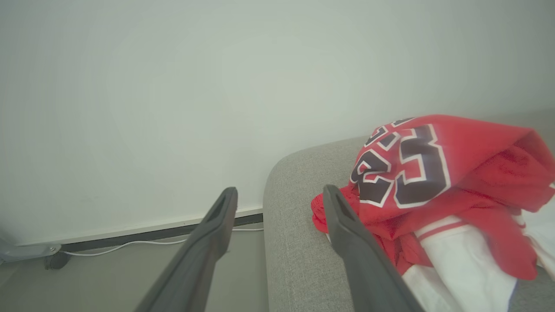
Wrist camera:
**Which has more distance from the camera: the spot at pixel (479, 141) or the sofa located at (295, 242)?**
The sofa located at (295, 242).

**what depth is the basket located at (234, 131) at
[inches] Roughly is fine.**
No basket in this image.

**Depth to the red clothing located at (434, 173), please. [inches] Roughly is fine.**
6 in.

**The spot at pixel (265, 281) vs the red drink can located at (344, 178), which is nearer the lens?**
Red drink can not found.

